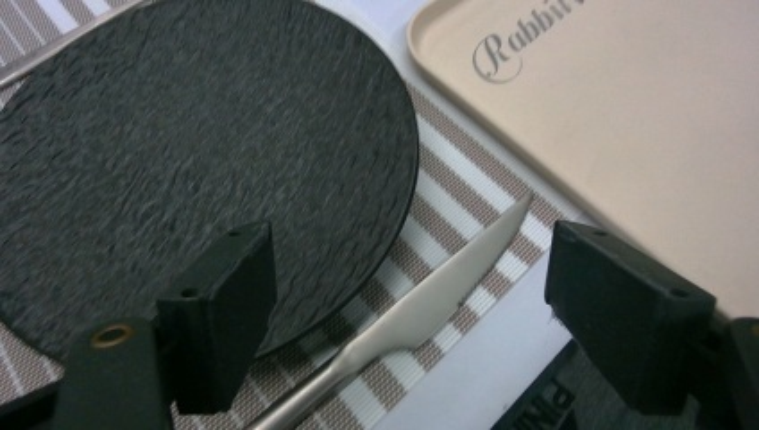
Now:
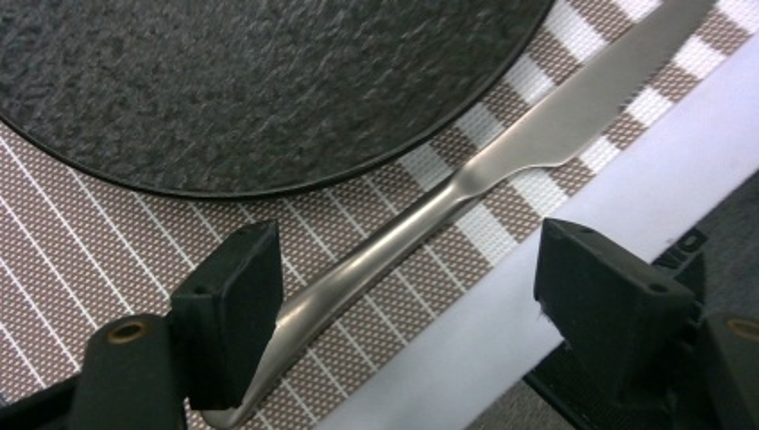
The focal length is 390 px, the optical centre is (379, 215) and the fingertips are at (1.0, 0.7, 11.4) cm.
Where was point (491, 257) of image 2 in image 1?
[366, 423]
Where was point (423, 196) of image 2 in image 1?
[314, 371]
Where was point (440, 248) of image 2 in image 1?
[326, 416]
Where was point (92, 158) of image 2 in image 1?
[60, 347]
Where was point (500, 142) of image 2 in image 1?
[373, 328]
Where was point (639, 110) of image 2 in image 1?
[474, 303]
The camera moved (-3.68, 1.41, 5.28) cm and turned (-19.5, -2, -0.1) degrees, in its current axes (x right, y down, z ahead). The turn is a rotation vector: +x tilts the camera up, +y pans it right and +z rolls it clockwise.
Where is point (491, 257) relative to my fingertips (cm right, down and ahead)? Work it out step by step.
In image 1: (366, 423)
Lens distortion: small
With the camera's turn undone = (366, 423) rotated by (19.5, 2, 0.1) degrees = (380, 274)
Disparity in x = 380 - 491 = -111 px
Pixels from centre = 380 - 379 = 1 px
Depth = (focal length × move right - pixels from centre × move ahead) / disparity = (390 × (-3.68) - 1 × 5.28) / (-111) = (-1435.2 - 5.28) / (-111) = -1440.48 / (-111) = 13.0 cm
Right of the camera = (x - centre x) × depth / focal length = (491 - 379) × 13.0 / 390 = 3.7 cm
Down from the camera = (y - centre y) × depth / focal length = (257 - 215) × 13.0 / 390 = 1.4 cm
From the fingertips = (right, down, depth) - fingertips = (3.7, 1.4, 13.0) - (1.0, 0.7, 11.4) = (2.7, 0.7, 1.6) cm
Is that point where the fingertips would close? maybe
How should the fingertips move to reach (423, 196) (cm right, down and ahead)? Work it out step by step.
In image 1: (314, 371)
Lens distortion: small
With the camera's turn undone = (314, 371) rotated by (19.5, 2, 0.1) degrees = (332, 230)
Disparity in x = 332 - 423 = -91 px
Pixels from centre = 332 - 379 = -47 px
Depth = (focal length × move right - pixels from centre × move ahead) / disparity = (390 × (-3.68) - (-47) × 5.28) / (-91) = (-1435.2 - (-248.16)) / (-91) = -1187.04 / (-91) = 13.0 cm
Right of the camera = (x - centre x) × depth / focal length = (423 - 379) × 13.0 / 390 = 1.5 cm
Down from the camera = (y - centre y) × depth / focal length = (196 - 215) × 13.0 / 390 = -0.6 cm
From the fingertips = (right, down, depth) - fingertips = (1.5, -0.6, 13.0) - (1.0, 0.7, 11.4) = (0.5, -1.3, 1.6) cm
Is that point where the fingertips would close? no
